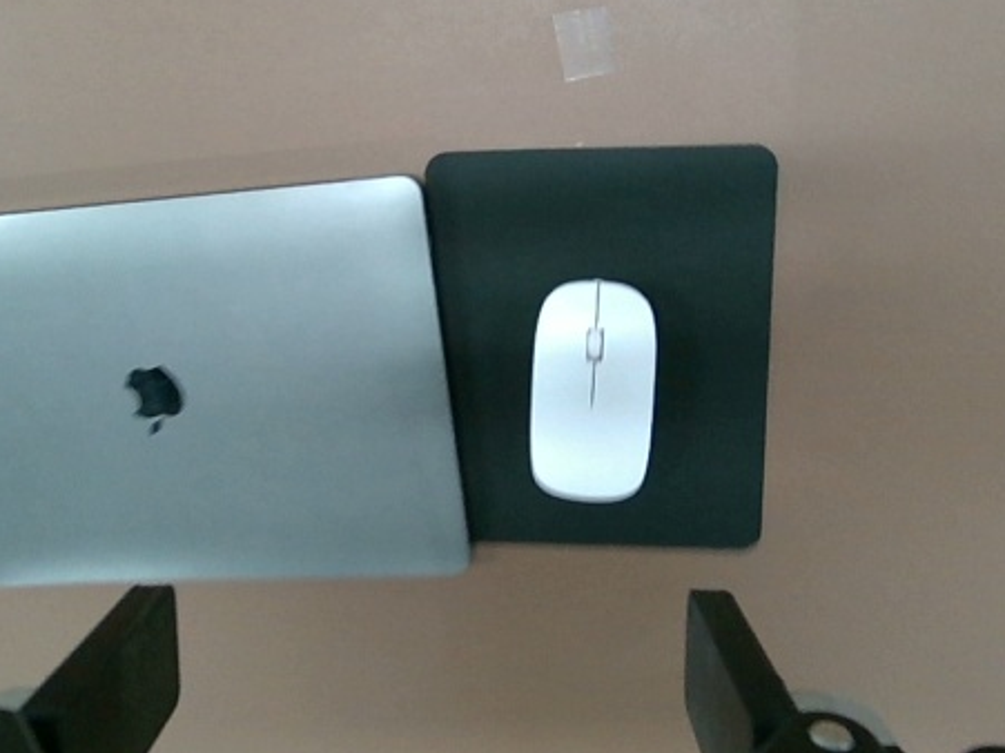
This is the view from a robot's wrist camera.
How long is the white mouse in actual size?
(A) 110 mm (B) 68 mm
(A) 110 mm
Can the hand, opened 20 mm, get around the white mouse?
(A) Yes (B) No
(B) No
